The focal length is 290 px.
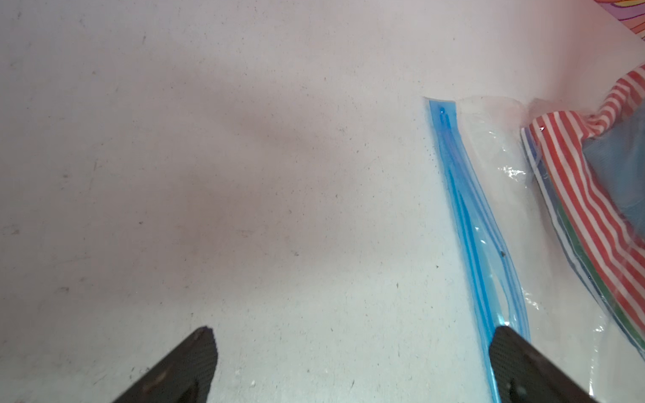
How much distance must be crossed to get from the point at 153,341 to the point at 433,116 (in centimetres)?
21.3

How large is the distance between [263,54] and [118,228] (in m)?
0.113

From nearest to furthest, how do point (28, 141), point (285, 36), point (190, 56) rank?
point (28, 141) → point (190, 56) → point (285, 36)

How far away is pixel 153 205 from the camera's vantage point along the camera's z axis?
0.142 meters

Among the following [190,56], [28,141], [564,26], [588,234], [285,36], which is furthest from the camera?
[564,26]

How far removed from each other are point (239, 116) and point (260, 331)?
0.107 meters

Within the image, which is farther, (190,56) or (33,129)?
(190,56)

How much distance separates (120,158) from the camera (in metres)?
0.140

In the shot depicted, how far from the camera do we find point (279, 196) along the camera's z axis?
163mm

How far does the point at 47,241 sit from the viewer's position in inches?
5.06

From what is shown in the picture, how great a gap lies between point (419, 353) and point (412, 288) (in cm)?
3.8

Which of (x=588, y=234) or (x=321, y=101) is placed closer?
(x=321, y=101)

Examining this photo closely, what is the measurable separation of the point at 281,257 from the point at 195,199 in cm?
5.2

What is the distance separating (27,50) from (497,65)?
1.053 ft

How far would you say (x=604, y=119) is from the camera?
0.822 ft

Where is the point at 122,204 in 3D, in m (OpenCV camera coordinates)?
(-0.089, 0.001, 0.138)

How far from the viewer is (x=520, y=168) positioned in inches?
9.51

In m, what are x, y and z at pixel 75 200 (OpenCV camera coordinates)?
(-0.104, -0.001, 0.133)

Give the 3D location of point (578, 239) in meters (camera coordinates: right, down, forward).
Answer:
(0.231, 0.032, 0.236)

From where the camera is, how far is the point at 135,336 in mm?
135

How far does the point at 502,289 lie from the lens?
21.7 cm

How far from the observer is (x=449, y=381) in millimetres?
191

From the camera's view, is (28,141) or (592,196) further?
(592,196)
